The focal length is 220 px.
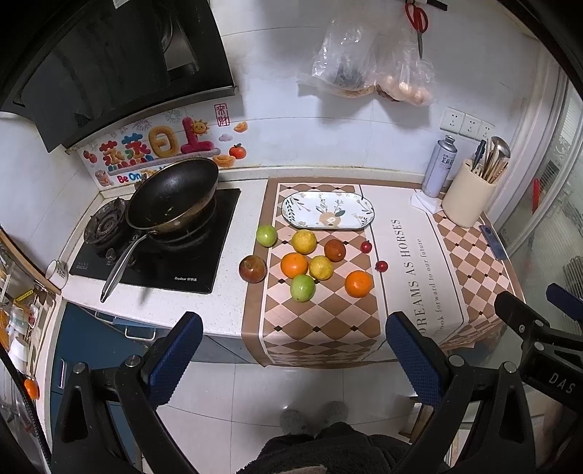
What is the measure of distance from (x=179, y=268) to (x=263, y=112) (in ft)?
1.729

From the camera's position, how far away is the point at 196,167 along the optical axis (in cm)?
64.6

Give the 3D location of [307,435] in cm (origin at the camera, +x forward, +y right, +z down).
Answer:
(75.7, 6.9, 86.6)

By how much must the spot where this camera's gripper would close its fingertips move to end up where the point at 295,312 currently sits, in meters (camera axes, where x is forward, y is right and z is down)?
(0.356, 0.007, 0.111)

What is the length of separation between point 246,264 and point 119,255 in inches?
19.65

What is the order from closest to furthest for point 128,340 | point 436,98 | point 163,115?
point 436,98 → point 163,115 → point 128,340

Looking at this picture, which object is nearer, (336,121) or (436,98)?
(436,98)

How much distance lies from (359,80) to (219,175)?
0.585 metres

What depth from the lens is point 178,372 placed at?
77 mm

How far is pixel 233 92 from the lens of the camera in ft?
1.542

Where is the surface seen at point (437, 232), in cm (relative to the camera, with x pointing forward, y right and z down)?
(61.2, 46.6, -4.8)

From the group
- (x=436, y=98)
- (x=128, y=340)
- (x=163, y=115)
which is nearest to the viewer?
(x=436, y=98)

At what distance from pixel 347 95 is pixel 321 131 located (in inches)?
6.43

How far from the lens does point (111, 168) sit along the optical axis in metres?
0.717

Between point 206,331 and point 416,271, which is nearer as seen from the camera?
point 206,331

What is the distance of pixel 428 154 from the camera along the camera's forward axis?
666 mm

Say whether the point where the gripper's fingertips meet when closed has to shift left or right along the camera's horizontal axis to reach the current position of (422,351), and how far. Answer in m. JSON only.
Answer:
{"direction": "right", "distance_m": 0.053}

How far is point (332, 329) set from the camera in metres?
0.458

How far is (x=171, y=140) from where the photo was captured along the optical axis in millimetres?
658

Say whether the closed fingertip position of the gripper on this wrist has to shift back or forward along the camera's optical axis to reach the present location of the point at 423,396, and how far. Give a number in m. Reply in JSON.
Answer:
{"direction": "back", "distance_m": 0.067}

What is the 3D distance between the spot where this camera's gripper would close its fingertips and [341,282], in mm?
417

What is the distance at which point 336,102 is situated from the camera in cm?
56.2

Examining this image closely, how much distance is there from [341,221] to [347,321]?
294mm

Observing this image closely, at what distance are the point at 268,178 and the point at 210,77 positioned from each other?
43.0 cm

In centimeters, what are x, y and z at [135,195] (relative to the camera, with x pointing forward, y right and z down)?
(57.1, -50.5, -16.6)

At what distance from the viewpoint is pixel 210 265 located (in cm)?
56.7

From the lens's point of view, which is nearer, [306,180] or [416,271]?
[416,271]
